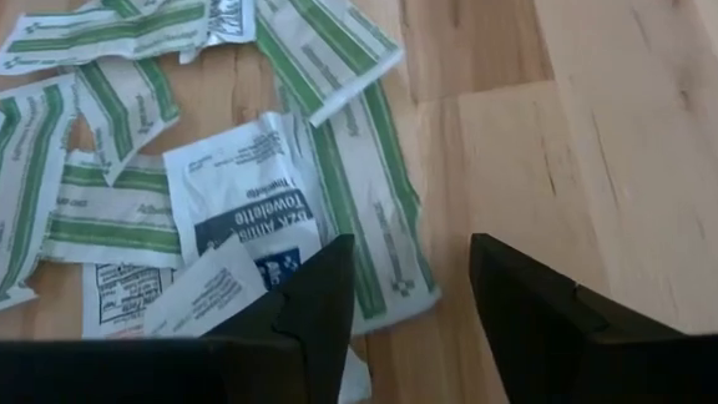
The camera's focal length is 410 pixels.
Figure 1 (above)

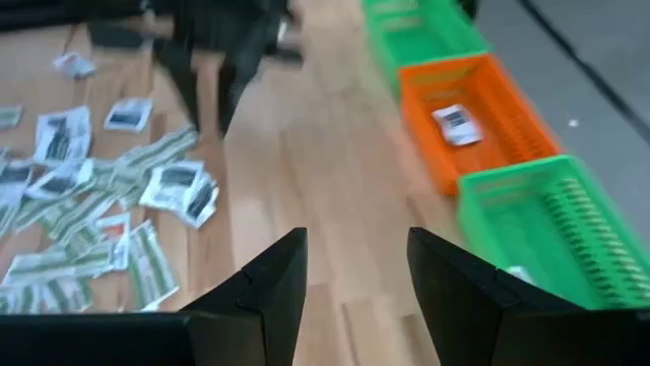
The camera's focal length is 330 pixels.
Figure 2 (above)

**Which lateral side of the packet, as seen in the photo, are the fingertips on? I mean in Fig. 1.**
right

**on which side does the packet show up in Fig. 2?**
right

